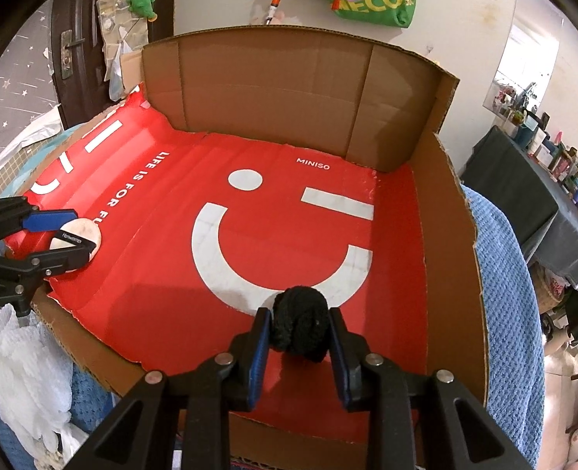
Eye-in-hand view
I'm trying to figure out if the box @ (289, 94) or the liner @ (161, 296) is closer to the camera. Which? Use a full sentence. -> Comparing the box @ (289, 94) and the liner @ (161, 296), the smaller distance from the camera belongs to the liner.
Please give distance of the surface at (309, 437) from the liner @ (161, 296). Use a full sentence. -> The distance of the surface at (309, 437) from the liner @ (161, 296) is about 0.118 m.
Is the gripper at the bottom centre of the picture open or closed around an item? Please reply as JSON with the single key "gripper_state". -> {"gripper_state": "closed around an item"}
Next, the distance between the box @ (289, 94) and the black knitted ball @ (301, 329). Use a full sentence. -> The distance from the box @ (289, 94) to the black knitted ball @ (301, 329) is 0.216 m.
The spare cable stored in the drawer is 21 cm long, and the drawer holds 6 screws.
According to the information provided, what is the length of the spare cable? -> 21 cm
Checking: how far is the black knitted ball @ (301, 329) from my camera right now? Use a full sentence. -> The black knitted ball @ (301, 329) is at a depth of 0.095 m.
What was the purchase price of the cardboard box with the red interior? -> The price of the box cannot be determined from the photo.
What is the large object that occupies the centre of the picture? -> An open cardboard box with a red interior
